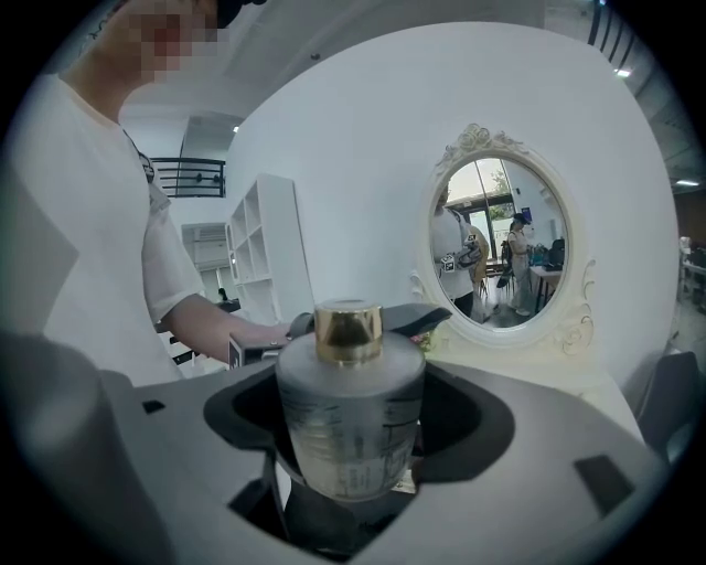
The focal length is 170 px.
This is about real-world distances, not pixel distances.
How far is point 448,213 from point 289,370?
59.7cm

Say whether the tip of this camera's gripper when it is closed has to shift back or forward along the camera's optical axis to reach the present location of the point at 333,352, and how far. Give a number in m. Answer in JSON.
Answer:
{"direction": "back", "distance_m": 0.030}

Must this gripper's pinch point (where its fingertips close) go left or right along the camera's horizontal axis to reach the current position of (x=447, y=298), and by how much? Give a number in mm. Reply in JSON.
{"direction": "right", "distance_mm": 336}

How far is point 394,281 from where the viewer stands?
653mm

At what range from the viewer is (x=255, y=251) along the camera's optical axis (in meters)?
1.02

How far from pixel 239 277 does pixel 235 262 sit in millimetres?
148

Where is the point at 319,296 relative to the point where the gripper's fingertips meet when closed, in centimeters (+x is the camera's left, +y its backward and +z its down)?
(19.6, -88.9, 3.8)

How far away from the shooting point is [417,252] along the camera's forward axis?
54.6 cm

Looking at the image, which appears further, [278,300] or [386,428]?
[278,300]

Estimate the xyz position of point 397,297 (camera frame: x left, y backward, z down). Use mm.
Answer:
(-181, -655, 65)

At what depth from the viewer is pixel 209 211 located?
202.1 centimetres

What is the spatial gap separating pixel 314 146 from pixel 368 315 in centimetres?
110.7

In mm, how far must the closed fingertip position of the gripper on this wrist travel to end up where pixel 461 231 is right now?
563

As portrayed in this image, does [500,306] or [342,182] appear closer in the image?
[500,306]

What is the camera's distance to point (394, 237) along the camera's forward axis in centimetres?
61.6

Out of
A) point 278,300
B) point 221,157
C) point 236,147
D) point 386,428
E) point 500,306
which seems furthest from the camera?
point 221,157

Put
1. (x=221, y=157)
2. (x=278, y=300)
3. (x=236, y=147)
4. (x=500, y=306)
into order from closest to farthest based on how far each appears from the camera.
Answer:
(x=500, y=306) < (x=278, y=300) < (x=236, y=147) < (x=221, y=157)

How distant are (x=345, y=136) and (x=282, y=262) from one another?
0.75 meters

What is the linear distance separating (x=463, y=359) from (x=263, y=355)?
63.4cm

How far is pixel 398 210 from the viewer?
57.8 cm

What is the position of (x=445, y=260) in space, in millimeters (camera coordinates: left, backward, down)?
(-314, -522, -69)

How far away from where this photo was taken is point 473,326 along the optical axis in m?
0.48

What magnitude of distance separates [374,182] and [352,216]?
0.18 m

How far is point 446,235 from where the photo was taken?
0.50 metres

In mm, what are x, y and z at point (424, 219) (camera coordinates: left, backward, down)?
(-236, -507, -206)

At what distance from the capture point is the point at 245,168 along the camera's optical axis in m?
1.53

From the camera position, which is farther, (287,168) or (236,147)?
(236,147)
